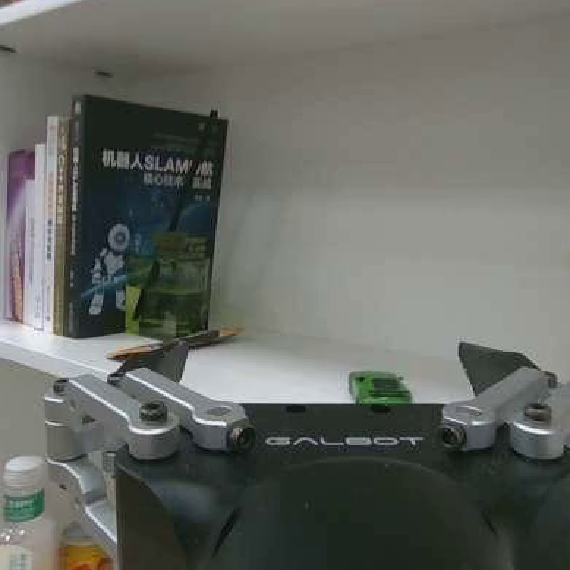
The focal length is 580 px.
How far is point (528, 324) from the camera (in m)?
0.511
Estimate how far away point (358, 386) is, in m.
0.405
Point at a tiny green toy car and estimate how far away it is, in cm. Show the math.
Location: (378, 386)
Edges: (349, 388), (408, 388)
Size in the image = 408 − 349 = 59 px
Physical size ≈ 4.1 cm
Distance from the camera = focal length × physical size / size in the image = 580 × 4.1 / 59 = 40.3 cm
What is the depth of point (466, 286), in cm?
54.5
